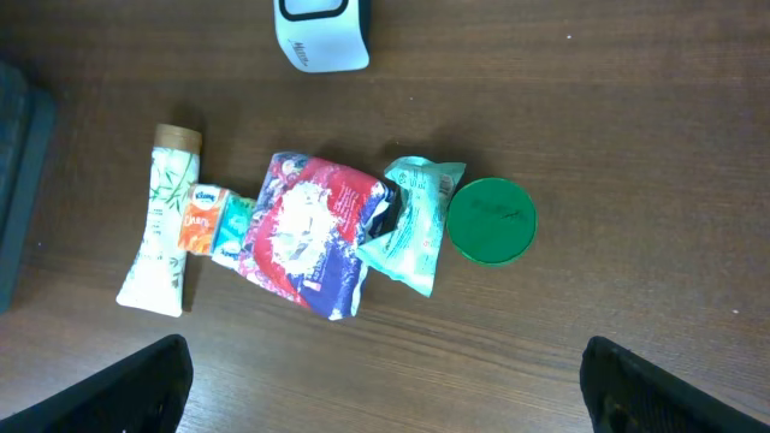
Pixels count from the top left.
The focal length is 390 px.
1. If the teal pack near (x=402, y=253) is tapped gently on its left side as the camera sees it, so it shifts a bit, are the smooth brown-capped tube and the teal pack further apart or closer together afterwards?
Further apart.
2. Suppose an object were set at the exact midpoint of the smooth brown-capped tube and the teal pack. Would it show up left of the smooth brown-capped tube in the image?
No.
3. After mirroring the image left-to-right, which would appear higher, the smooth brown-capped tube or the teal pack?
The smooth brown-capped tube.
4. Looking through the wrist camera, on which side of the gripper would you not find the white barcode scanner: right or left?
Right.
5. If the items were listed from top to bottom as they appear in the image, would the smooth brown-capped tube come before the white barcode scanner?
No.
6. Turning the photo 90 degrees so its right edge becomes the bottom, would the white barcode scanner be above or below the gripper?
Above.
